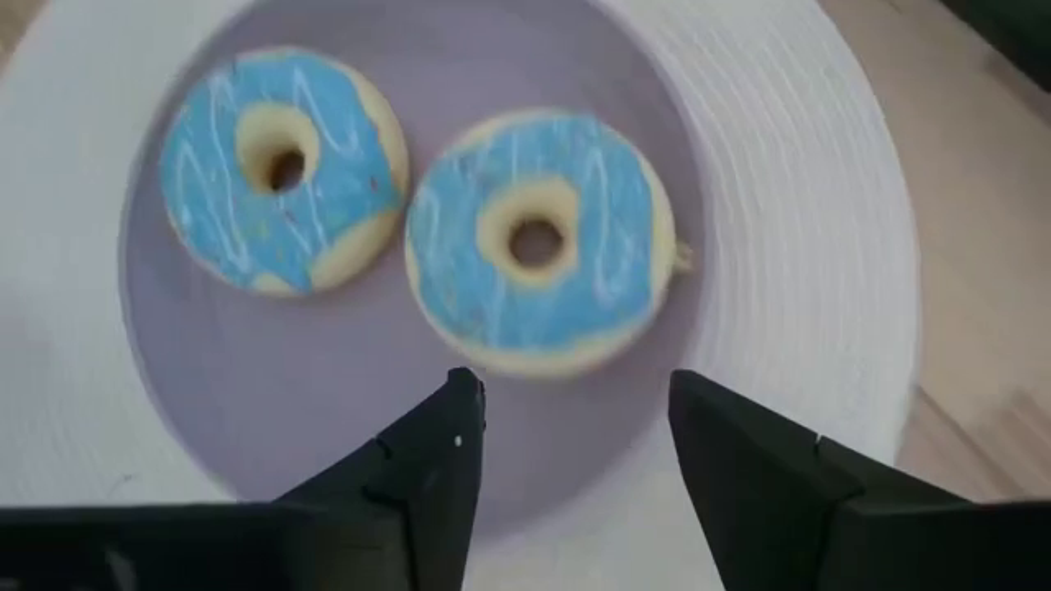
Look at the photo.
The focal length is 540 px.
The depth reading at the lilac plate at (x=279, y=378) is 8 inches.
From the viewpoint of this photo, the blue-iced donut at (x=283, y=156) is 7 inches away.
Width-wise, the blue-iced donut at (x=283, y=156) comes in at 3 inches.
